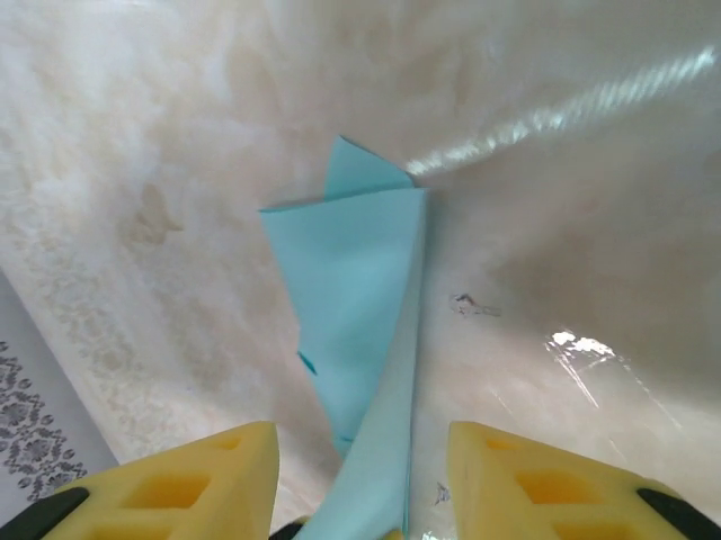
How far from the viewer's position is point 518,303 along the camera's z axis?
10.5 centimetres

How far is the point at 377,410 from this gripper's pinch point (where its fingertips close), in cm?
5.6

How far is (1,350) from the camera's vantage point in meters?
0.587

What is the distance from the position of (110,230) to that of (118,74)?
0.106 metres

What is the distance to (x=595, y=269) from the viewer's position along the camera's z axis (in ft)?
0.298

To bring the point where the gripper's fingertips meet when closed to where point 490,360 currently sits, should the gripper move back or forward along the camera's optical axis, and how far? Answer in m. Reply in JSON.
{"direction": "forward", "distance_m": 0.025}

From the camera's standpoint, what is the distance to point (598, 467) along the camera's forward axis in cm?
6.9

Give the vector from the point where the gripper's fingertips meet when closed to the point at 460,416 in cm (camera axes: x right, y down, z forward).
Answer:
(3.0, 0.8, 4.1)

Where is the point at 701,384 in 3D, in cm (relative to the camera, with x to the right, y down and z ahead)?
(6.8, 2.2, 8.7)

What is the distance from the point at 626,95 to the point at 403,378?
9.7cm

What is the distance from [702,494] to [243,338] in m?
0.170

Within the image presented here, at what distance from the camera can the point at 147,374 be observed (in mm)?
335

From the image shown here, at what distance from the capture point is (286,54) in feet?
0.390

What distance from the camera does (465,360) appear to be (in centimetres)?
12.4

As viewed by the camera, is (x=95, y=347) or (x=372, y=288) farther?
(x=95, y=347)

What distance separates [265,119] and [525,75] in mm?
79

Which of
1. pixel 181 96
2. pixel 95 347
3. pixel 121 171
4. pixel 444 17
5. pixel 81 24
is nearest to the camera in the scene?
pixel 444 17

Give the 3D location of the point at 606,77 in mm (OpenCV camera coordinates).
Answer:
(43, -34, 76)

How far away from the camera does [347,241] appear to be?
5.23 inches

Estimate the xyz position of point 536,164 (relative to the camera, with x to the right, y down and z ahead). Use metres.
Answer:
(0.036, -0.022, 0.090)

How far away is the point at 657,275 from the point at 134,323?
30.6 cm

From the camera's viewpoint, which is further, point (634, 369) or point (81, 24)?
point (81, 24)

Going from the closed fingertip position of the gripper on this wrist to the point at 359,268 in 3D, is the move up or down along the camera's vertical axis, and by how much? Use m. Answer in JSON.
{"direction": "up", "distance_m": 0.037}

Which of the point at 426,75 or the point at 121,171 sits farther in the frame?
the point at 121,171

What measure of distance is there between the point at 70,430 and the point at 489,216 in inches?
28.54

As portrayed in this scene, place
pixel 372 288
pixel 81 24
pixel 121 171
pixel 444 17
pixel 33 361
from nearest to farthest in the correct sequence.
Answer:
pixel 444 17, pixel 372 288, pixel 81 24, pixel 121 171, pixel 33 361

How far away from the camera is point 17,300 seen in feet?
1.936
